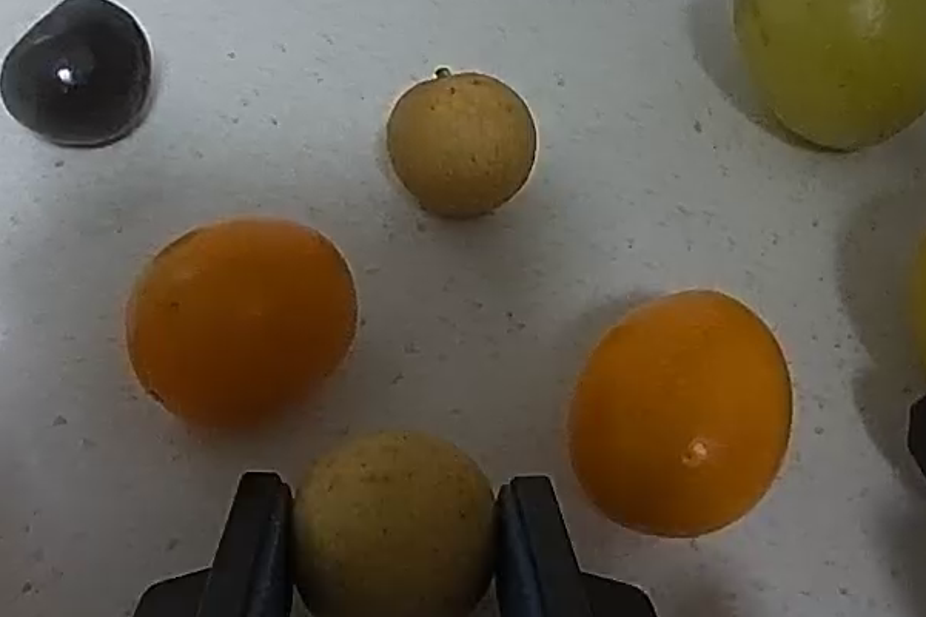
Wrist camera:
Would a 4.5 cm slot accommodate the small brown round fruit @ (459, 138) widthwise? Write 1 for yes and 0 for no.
1
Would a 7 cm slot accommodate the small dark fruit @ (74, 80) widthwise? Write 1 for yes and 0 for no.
1
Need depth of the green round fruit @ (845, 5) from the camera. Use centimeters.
That's 16 cm.
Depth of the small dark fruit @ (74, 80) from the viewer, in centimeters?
Somewhere near 17 cm.
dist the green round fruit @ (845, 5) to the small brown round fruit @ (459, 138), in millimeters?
approx 80 mm
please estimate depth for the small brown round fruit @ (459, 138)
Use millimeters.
I'd estimate 158 mm.
